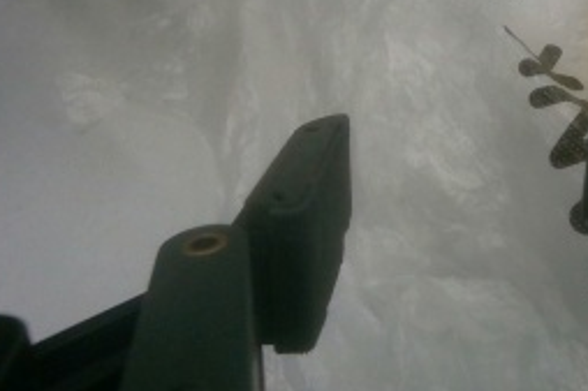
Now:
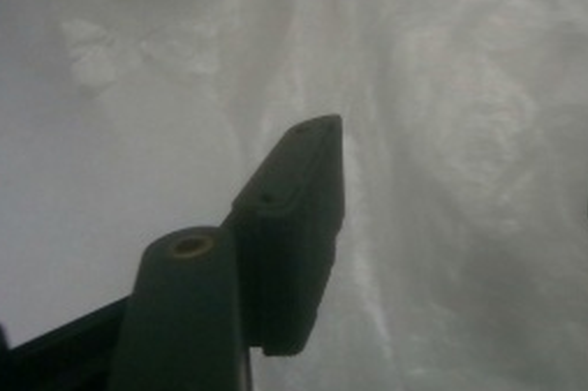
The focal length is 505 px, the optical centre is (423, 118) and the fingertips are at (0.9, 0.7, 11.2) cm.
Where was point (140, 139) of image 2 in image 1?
[128, 156]
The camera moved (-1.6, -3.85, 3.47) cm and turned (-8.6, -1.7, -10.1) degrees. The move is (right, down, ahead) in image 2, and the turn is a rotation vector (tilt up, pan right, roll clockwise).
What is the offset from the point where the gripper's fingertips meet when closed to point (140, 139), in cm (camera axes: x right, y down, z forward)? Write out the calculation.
Same point in image 1: (128, 156)
Lens distortion: small
With the camera's turn undone = (128, 156) rotated by (8.6, 1.7, 10.1) degrees = (150, 30)
Parallax in y = 30 - 139 = -109 px
Pixels from centre = 30 - 118 = -88 px
Depth = (focal length * move down - pixels from centre * move ahead) / parallax = (505 * (-3.85) - (-88) * 3.47) / (-109) = (-1944.25 - (-305.36)) / (-109) = -1638.89 / (-109) = 15.0 cm
Right of the camera = (x - centre x) * depth / focal length = (140 - 423) * 15.0 / 505 = -8.4 cm
Down from the camera = (y - centre y) * depth / focal length = (139 - 118) * 15.0 / 505 = 0.6 cm
Offset = (right, down, depth) - fingertips = (-8.4, 0.6, 15.0) - (0.9, 0.7, 11.2) = (-9.3, -0.1, 3.8) cm
Between the fingers? no
